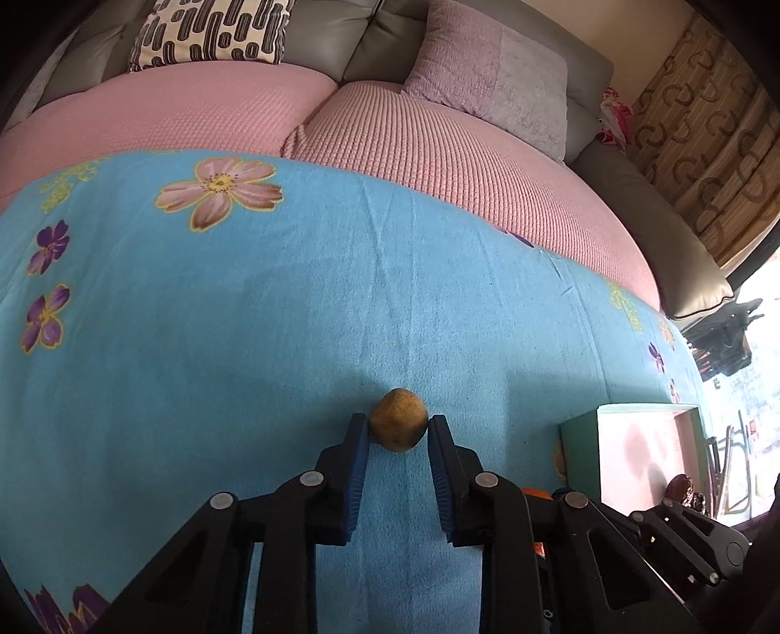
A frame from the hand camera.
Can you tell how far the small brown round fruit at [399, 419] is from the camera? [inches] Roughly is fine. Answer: 5 inches
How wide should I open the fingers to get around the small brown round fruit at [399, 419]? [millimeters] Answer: 25 millimeters
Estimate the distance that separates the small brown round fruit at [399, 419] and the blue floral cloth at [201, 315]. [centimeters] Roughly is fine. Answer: 10 centimeters
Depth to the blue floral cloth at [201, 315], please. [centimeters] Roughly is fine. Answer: 12 centimeters
